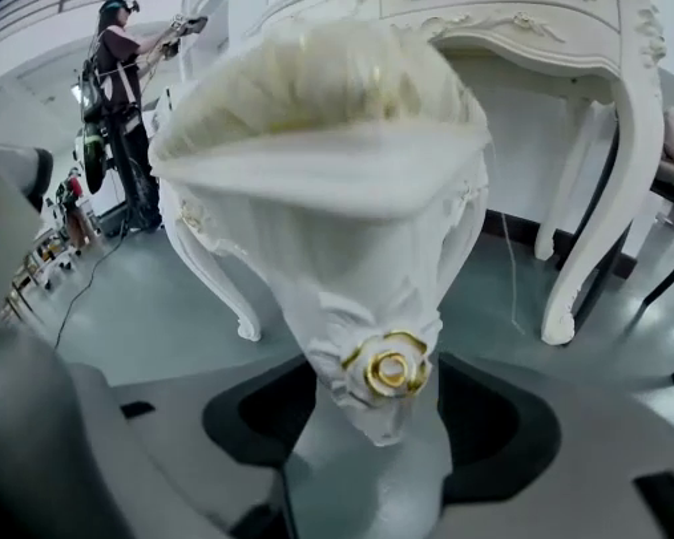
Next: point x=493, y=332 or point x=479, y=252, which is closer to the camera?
point x=493, y=332
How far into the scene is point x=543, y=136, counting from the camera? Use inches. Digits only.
13.1
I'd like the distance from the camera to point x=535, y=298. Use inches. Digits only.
15.6
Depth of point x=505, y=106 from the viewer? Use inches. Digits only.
14.1
